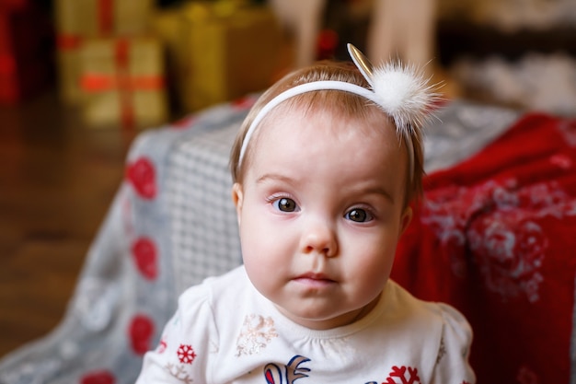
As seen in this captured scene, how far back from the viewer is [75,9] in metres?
2.84

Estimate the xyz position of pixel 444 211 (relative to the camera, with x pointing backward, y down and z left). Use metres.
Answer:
(-1.13, 0.03, -0.24)

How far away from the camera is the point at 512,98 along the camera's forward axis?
2775 millimetres

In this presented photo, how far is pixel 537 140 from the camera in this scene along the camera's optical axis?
139cm

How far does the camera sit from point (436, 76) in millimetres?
2596

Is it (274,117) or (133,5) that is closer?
(274,117)

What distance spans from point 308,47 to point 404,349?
2.11m

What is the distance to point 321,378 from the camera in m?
0.80

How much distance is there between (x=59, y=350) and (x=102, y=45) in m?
1.47

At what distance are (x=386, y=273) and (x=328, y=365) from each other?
12 cm

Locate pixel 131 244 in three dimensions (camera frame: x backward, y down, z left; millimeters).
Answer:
(-1516, 107, 319)

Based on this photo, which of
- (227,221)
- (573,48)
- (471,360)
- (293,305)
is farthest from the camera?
(573,48)

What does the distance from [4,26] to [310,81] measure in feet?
7.93

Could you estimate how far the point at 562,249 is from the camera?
105cm

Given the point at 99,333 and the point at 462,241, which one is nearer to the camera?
the point at 462,241

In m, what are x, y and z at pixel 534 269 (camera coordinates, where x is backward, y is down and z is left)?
(-1.07, 0.11, -0.35)

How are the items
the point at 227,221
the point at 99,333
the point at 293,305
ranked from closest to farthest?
the point at 293,305 < the point at 227,221 < the point at 99,333

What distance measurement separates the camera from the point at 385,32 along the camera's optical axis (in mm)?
2574

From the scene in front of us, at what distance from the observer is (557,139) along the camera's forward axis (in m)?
1.41

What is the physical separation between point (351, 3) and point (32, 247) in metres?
1.81

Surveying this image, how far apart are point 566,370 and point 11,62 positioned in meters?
2.51

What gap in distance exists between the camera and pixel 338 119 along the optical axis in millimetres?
736

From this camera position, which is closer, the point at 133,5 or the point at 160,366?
the point at 160,366
